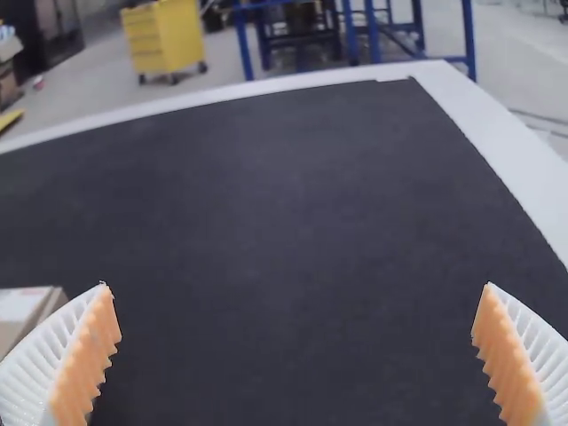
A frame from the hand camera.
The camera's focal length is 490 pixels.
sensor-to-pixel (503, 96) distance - 2988mm
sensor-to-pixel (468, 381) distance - 305mm
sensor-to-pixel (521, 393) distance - 94mm
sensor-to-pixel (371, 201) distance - 544mm
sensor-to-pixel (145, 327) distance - 409mm
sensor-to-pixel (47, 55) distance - 5621mm
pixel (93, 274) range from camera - 496mm
